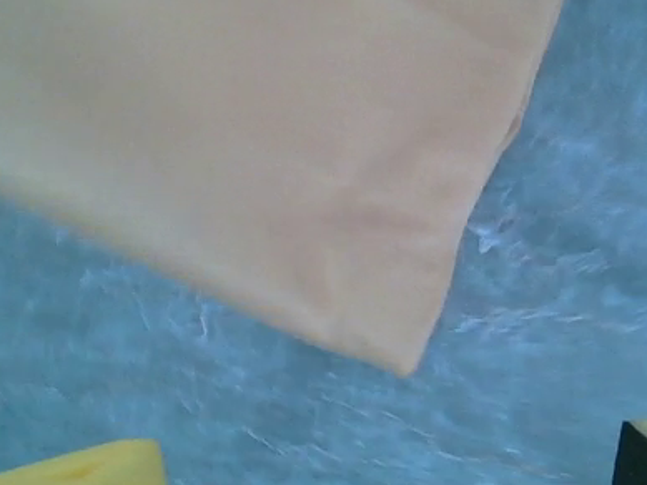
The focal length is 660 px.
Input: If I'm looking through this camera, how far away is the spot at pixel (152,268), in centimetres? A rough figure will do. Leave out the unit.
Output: 25
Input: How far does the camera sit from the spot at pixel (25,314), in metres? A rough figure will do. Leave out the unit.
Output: 0.25
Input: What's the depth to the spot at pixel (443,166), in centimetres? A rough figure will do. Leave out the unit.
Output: 24
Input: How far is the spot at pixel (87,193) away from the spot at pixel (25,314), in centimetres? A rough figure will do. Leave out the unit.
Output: 5
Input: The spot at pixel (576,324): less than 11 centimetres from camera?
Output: no
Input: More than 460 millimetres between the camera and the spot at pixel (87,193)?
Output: no
